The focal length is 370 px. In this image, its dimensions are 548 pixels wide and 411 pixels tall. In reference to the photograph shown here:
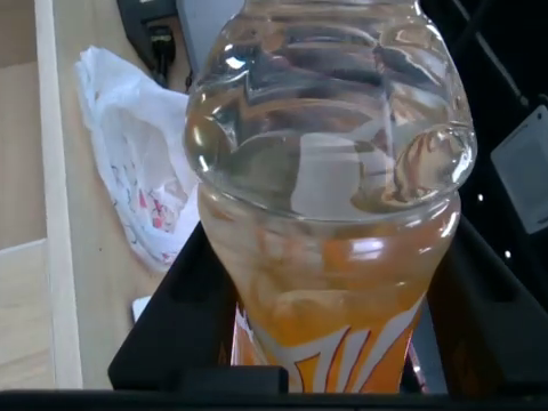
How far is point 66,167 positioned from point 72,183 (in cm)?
1.6

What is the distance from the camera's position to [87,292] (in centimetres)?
33.6

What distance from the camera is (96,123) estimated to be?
1.332 feet

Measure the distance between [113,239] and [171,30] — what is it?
698 mm

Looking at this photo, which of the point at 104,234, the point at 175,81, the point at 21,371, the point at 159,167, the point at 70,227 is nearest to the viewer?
the point at 21,371

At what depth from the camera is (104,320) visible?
35.1 cm

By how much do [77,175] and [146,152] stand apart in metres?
0.288

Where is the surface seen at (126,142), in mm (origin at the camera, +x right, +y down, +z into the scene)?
(-218, -93, 571)

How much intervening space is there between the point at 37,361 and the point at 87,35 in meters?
0.437

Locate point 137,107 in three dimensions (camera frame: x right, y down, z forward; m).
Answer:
(-0.204, -0.146, 0.577)

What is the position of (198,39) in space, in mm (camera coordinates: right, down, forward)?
(-174, -384, 878)

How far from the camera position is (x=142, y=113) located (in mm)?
599

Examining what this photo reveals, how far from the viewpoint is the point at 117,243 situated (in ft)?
1.394

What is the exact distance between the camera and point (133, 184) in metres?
0.538

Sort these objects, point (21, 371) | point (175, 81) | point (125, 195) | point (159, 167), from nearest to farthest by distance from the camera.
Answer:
point (21, 371) → point (125, 195) → point (159, 167) → point (175, 81)

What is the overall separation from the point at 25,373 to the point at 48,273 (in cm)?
7.2

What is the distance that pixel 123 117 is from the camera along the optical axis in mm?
571

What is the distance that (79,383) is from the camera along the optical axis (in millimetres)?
286

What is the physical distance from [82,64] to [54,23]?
60 millimetres

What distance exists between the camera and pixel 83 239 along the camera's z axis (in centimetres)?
35.8

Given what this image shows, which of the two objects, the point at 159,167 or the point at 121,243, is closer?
the point at 121,243

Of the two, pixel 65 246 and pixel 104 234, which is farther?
pixel 104 234
